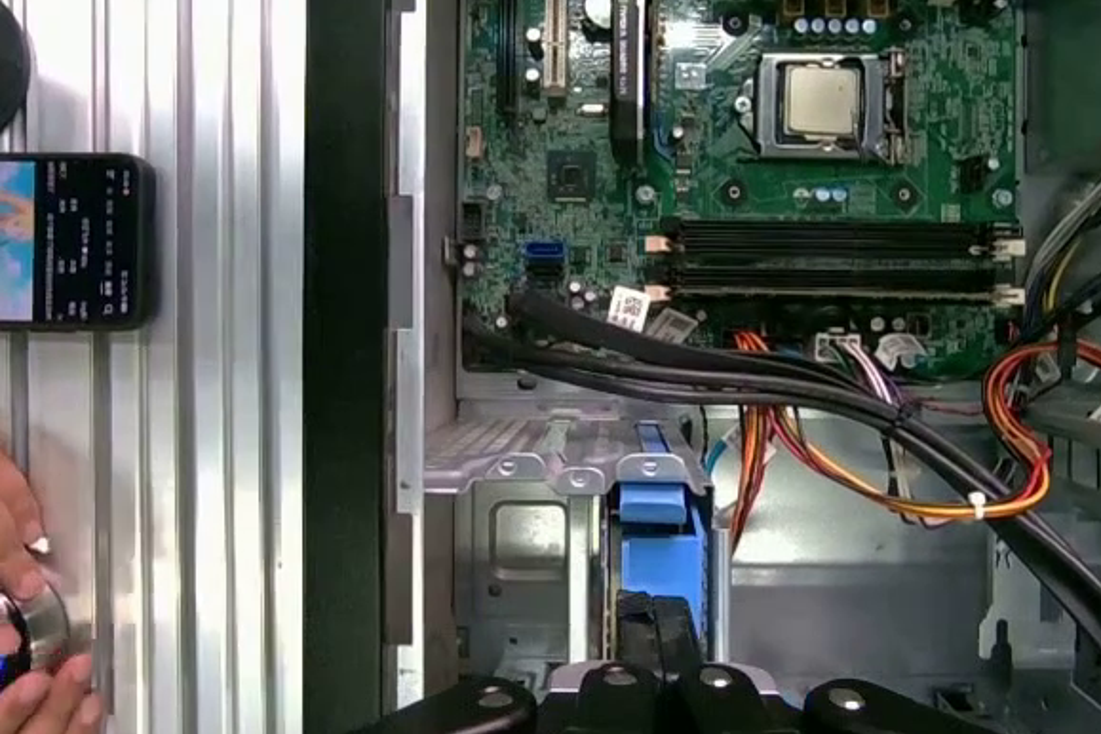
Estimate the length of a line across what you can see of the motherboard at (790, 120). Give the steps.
True size ≈ 24.5 cm
Opposite edges: (463, 120), (1018, 120)
Size in the image = 1018 - 463 = 555 px
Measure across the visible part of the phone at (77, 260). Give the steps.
True size ≈ 7.9 cm
Opposite edges: (77, 154), (77, 329)
Size in the image = 329 - 154 = 175 px
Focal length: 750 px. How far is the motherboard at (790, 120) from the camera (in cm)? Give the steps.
Distance = focal length · true size / size in the image = 750 · 24.5 / 555 = 33.1 cm
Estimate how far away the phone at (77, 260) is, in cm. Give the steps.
Distance = focal length · true size / size in the image = 750 · 7.9 / 175 = 33.9 cm
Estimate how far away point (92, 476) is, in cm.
34.9
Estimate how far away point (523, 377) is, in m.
0.34
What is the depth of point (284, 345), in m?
0.35
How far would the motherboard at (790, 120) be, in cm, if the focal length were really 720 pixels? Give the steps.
Distance = focal length · true size / size in the image = 720 · 24.5 / 555 = 31.8 cm
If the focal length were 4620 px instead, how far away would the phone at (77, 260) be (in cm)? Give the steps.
Distance = focal length · true size / size in the image = 4620 · 7.9 / 175 = 208.6 cm
